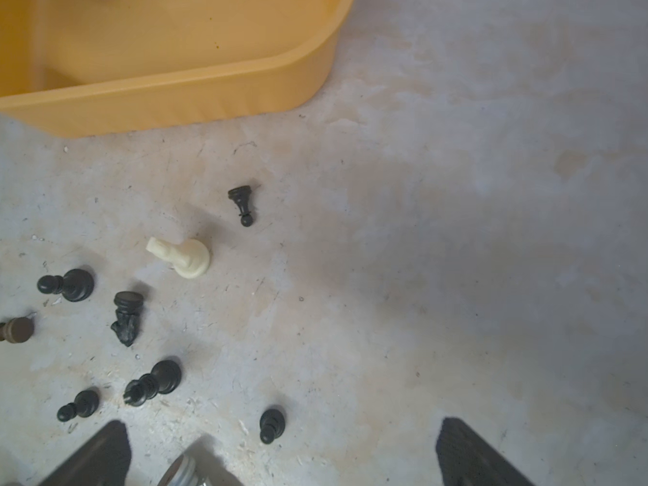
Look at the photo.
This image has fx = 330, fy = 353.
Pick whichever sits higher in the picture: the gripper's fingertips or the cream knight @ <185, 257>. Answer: the cream knight @ <185, 257>
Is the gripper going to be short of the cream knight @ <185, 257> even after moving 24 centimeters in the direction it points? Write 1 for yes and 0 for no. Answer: 0
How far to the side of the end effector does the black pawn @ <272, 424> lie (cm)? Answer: left 0.9
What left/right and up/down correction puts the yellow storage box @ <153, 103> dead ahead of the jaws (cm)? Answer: left 7.7 and up 6.8
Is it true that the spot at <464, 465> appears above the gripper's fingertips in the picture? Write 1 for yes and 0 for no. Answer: 0
